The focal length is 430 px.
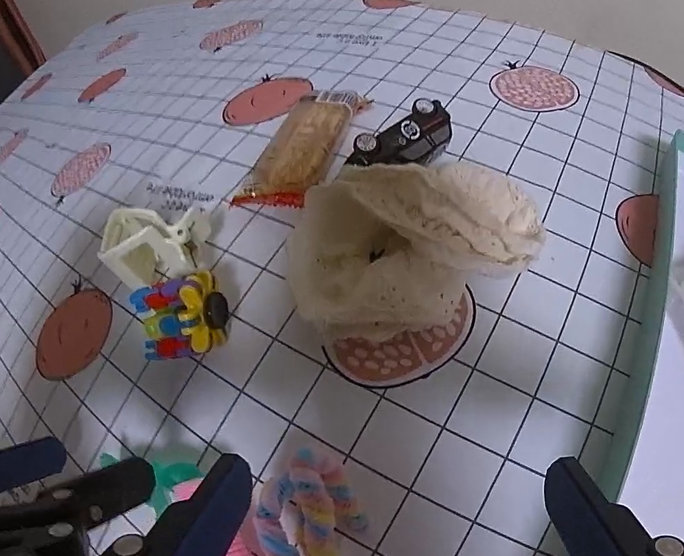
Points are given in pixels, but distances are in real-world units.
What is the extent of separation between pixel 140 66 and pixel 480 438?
1.685 feet

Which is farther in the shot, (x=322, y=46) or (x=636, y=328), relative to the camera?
(x=322, y=46)

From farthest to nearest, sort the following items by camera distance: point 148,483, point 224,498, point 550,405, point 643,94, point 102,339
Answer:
point 643,94 > point 102,339 > point 550,405 > point 148,483 > point 224,498

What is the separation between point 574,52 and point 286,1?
32.7 centimetres

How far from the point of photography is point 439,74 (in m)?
0.29

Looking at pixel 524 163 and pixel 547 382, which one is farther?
pixel 524 163

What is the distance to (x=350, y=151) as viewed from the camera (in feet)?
0.84

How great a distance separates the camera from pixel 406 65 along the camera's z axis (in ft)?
1.00

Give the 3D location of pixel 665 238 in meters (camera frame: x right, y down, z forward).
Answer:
(0.158, -0.026, 0.165)

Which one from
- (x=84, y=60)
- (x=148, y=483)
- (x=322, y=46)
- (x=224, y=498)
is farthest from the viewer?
(x=84, y=60)

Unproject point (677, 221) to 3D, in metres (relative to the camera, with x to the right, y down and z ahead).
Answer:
(0.190, -0.041, 0.187)

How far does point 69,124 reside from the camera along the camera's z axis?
0.39m

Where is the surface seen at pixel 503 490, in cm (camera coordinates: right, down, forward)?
(6.3, 8.3, 14.3)

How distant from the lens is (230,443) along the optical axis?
0.574ft

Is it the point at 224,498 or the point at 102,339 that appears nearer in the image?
the point at 224,498

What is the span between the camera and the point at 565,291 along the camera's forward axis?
0.599ft

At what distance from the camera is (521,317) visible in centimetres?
18.0

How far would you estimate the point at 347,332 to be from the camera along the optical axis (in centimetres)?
16.6

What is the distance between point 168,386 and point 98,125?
319mm

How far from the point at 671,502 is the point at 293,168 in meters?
0.25

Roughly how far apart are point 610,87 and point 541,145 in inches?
4.55

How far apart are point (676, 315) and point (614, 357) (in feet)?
0.14

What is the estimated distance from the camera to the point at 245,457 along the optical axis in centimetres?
17.0
